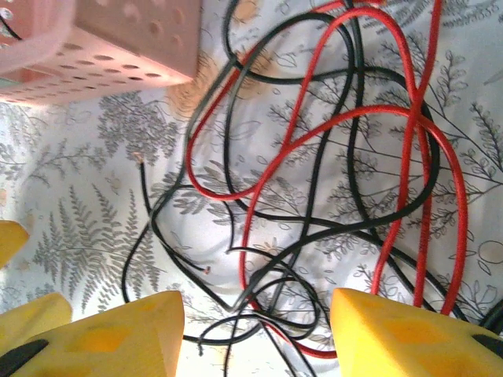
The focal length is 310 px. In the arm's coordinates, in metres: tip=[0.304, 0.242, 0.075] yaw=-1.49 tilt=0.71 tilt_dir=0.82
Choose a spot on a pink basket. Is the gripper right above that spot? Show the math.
Pink basket: at (82, 49)
Going straight down, the gripper lands at: (321, 268)
Offset right in the image ≈ -0.080 m
Offset up in the image ≈ 0.101 m
Image right, in the arm's axes = (cos(yaw), sin(yaw)) = (cos(-1.49), sin(-1.49)) = (0.081, -0.997)
Image up, in the arm's axes = (-sin(yaw), cos(yaw)) = (0.997, 0.081)
Move = offset right × image right + offset up × image up = -0.080 × (0.081, -0.997) + 0.101 × (0.997, 0.081) = (0.094, 0.088) m
Goal = tip + move = (0.304, 0.242) + (0.094, 0.088) = (0.398, 0.330) m
Distance to move = √(0.094² + 0.088²) = 0.129 m
Lined up (within 0.02 m)? 0.129 ≥ 0.02, so no
